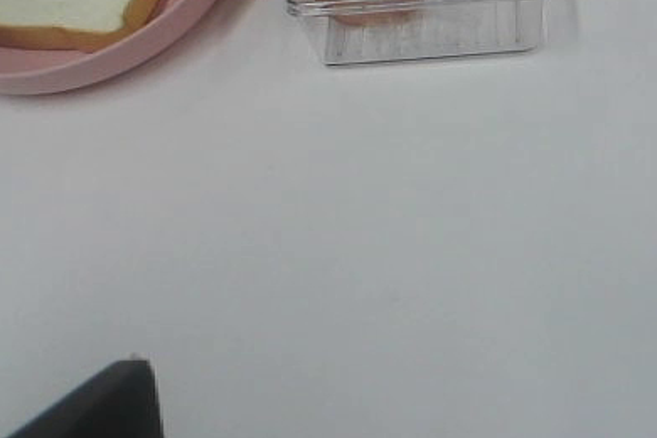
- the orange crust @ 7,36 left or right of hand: Left
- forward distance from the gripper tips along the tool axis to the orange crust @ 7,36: 0.381 m
